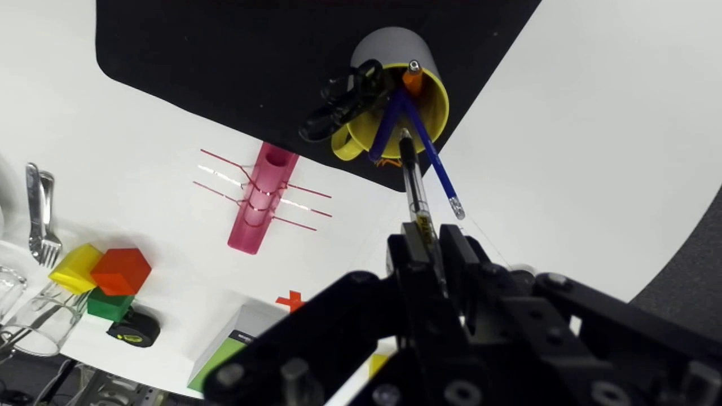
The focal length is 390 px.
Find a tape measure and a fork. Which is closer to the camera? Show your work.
Tape measure: at (135, 329), depth ~ 65.9 cm
Fork: at (51, 248), depth ~ 58.1 cm
Compare the depths: 58.1 < 65.9
Answer: fork
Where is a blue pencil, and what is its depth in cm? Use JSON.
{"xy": [431, 155], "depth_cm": 31.1}
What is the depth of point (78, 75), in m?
0.411
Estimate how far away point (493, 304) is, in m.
0.107
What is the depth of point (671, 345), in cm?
9.2
